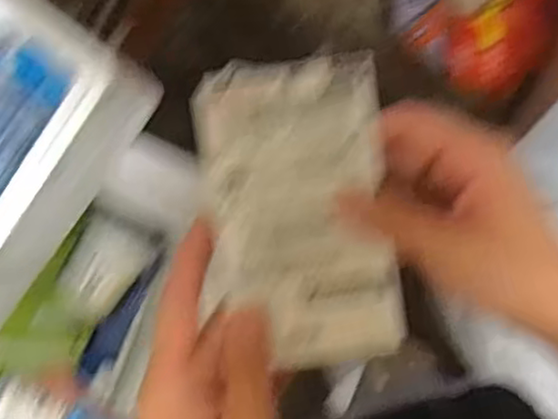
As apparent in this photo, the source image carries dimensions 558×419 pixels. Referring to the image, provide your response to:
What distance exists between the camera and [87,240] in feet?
2.593

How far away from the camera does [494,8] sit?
4.013 feet

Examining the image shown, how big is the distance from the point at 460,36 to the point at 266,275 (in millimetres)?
1088

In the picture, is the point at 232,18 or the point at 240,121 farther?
the point at 232,18

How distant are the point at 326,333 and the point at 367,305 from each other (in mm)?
23

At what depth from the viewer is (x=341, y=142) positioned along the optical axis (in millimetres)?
320

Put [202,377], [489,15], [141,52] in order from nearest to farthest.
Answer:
[202,377] → [489,15] → [141,52]

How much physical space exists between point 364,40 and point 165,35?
43.9 cm

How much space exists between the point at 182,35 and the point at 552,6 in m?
0.774

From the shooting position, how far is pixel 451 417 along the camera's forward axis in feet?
1.557

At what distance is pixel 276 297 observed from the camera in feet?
1.058

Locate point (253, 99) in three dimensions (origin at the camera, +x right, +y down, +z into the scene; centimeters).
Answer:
(-1.2, -5.0, 31.7)

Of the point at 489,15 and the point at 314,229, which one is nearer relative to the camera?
the point at 314,229

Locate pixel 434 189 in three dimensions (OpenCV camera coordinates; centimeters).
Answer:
(7.0, -0.9, 31.6)

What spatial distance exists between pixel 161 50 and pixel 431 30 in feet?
1.965

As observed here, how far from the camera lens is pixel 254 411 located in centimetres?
29.3

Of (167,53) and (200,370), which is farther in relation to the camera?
(167,53)

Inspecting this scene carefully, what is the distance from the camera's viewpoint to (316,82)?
0.318 metres

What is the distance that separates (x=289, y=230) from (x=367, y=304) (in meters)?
0.050

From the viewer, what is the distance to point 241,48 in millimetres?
1584

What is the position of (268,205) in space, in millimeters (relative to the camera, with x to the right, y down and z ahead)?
(-5, -2, 321)

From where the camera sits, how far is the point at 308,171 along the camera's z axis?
0.321 meters

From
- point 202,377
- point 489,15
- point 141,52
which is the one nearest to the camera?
point 202,377
